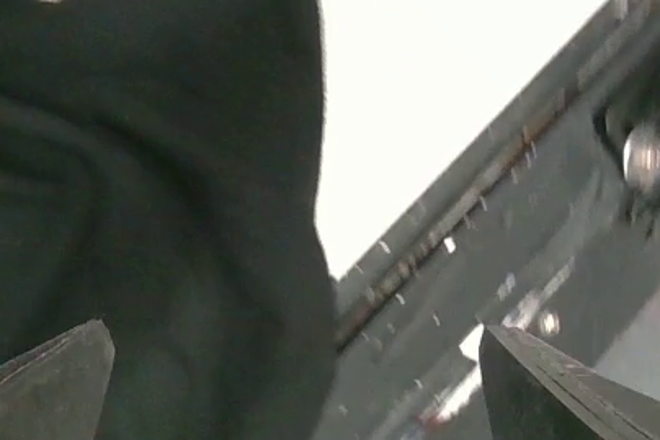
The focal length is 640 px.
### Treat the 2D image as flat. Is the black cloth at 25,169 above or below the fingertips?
above

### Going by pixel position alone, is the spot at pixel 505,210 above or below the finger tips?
above

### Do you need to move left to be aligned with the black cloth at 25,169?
yes

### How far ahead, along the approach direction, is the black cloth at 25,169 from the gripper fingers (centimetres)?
around 8.4 centimetres

